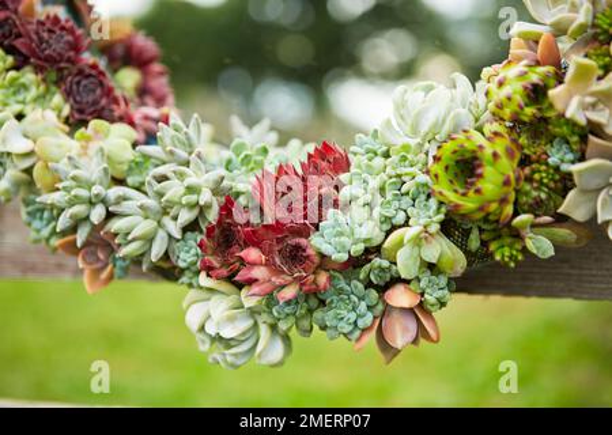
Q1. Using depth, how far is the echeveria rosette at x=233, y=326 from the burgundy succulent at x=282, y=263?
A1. 4.4 cm

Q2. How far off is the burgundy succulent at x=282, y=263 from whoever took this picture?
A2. 55.9 cm

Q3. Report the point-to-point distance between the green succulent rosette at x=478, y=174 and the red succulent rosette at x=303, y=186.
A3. 9.1 cm

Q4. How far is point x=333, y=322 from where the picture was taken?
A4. 56.4 cm

